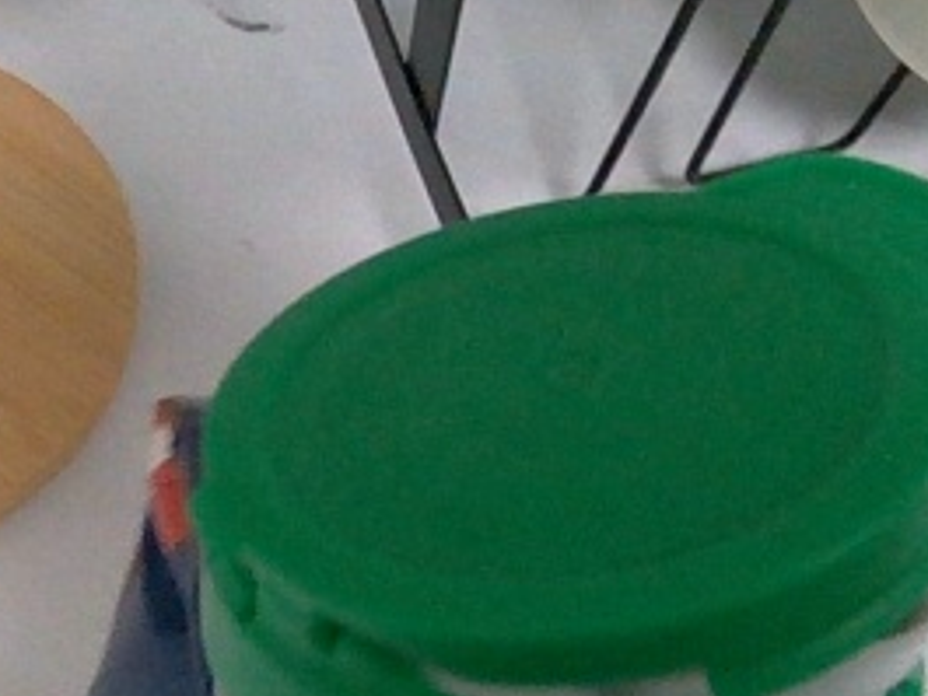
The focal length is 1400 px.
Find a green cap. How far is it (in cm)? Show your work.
Position in the image: (628, 435)
Edge pixels: (257, 342), (910, 614)
Apparent span = sqrt((910 - 257)^2 + (614 - 342)^2) = 707 px
True span: about 3.0 cm
Distance = focal length * true span / apparent span = 1400 * 3.0 / 707 = 5.9 cm
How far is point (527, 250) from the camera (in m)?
0.065
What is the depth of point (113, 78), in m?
0.325
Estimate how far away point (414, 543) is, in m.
0.054
